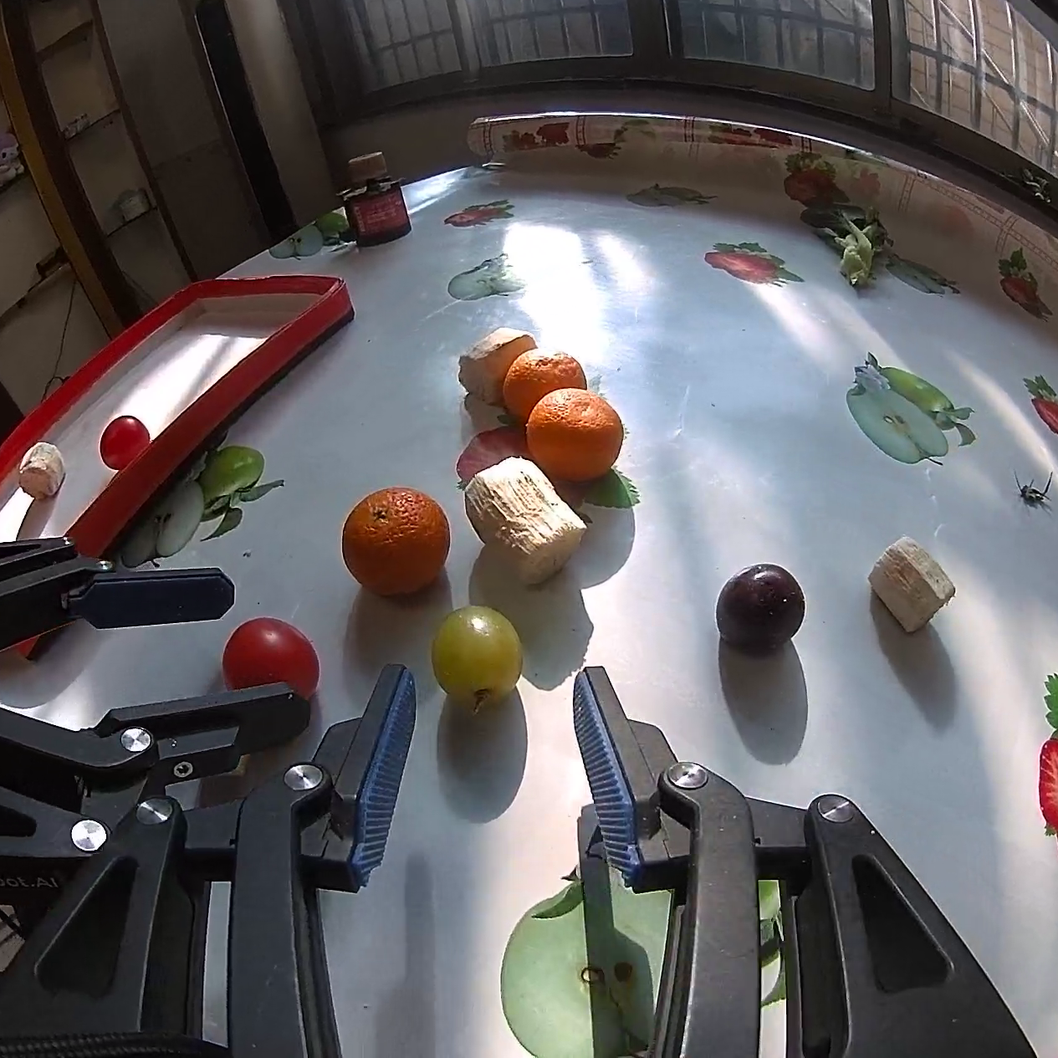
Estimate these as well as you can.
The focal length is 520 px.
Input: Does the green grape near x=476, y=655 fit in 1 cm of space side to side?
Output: no
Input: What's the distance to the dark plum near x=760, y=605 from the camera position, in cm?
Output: about 12.9 cm
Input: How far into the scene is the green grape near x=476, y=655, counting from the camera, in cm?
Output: about 13.5 cm
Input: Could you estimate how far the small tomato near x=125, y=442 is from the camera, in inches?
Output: about 9.1 in
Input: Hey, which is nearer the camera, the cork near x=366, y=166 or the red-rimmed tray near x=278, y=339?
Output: the red-rimmed tray
